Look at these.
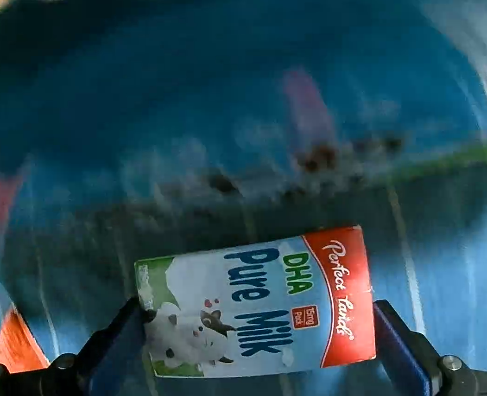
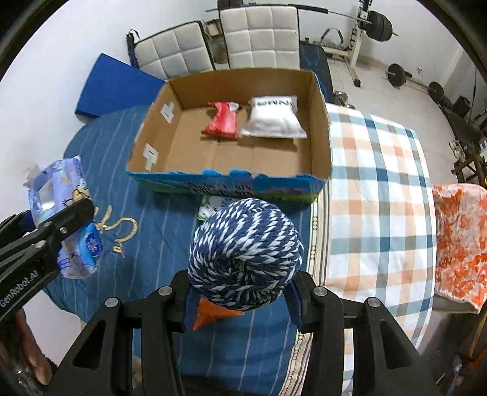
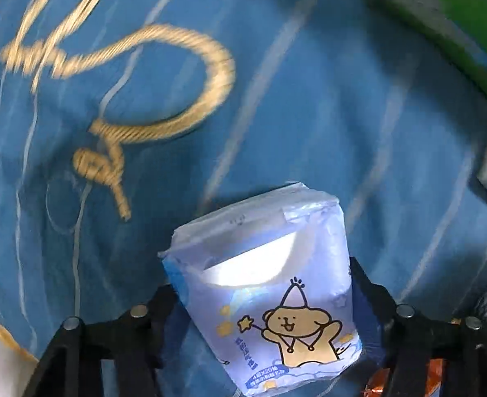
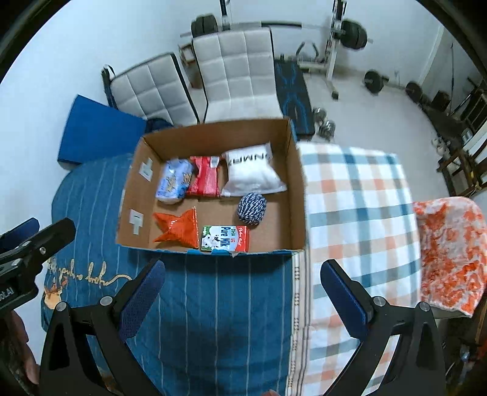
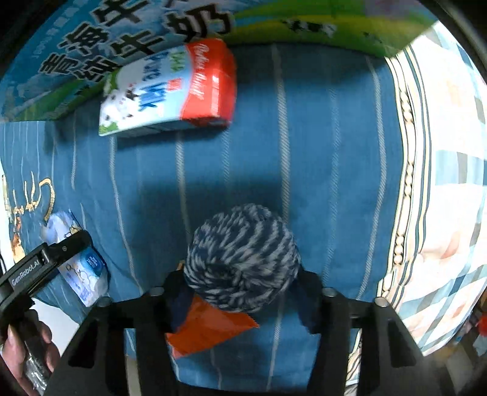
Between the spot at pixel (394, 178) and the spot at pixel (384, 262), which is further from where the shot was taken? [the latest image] It would be the spot at pixel (384, 262).
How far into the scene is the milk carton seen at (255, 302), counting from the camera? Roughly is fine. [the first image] The depth is 100 millimeters.
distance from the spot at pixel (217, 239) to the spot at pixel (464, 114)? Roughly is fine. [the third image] The distance is about 170 millimeters.
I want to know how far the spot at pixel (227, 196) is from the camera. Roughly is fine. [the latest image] I'd estimate 129 millimeters.
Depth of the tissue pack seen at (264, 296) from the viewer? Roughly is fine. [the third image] About 91 millimeters from the camera.
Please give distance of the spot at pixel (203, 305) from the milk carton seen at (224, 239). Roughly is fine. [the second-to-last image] They're about 158 millimeters apart.
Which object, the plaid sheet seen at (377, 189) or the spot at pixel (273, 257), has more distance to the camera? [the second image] The more distant is the plaid sheet seen at (377, 189).
